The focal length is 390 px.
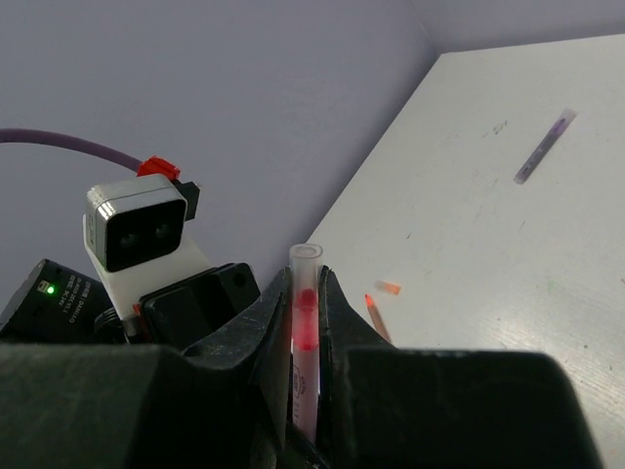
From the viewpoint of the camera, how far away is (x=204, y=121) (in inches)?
25.02

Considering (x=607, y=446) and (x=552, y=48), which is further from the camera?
(x=552, y=48)

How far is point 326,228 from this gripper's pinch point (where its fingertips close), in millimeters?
604

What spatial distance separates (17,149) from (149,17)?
26.5 cm

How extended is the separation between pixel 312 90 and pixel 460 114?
26.9 cm

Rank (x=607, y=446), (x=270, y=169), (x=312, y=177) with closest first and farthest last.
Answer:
1. (x=607, y=446)
2. (x=270, y=169)
3. (x=312, y=177)

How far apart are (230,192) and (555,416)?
2.269ft

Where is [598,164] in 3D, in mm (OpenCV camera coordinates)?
(333, -81, 455)

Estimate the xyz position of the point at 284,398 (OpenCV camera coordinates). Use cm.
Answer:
(-1.1, 5.0, 11.5)

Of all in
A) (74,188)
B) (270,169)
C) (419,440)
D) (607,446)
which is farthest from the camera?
(270,169)

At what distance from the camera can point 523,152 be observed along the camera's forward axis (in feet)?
1.753

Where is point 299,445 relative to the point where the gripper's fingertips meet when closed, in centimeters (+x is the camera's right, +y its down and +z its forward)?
(-0.4, 7.3, 1.5)

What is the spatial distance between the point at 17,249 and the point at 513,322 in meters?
0.680

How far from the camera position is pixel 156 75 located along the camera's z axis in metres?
0.582

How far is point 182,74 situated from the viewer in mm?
598

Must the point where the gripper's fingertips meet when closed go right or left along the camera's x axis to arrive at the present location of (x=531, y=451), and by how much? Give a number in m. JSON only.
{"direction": "right", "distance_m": 0.021}

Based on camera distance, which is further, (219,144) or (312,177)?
(312,177)

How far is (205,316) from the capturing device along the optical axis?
0.200 m

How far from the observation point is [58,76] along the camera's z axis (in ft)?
1.717

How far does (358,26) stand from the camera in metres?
0.724

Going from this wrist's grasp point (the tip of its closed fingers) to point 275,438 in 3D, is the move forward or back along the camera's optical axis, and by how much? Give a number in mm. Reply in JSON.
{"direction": "back", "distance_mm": 54}

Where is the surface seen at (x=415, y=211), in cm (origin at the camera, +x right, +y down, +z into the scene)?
(15.2, -3.3, 61.5)

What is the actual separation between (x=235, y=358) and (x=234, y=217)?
0.659m

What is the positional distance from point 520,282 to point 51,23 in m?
0.681

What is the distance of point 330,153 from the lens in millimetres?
771

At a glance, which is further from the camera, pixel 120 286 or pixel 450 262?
pixel 450 262

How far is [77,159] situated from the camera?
0.567m
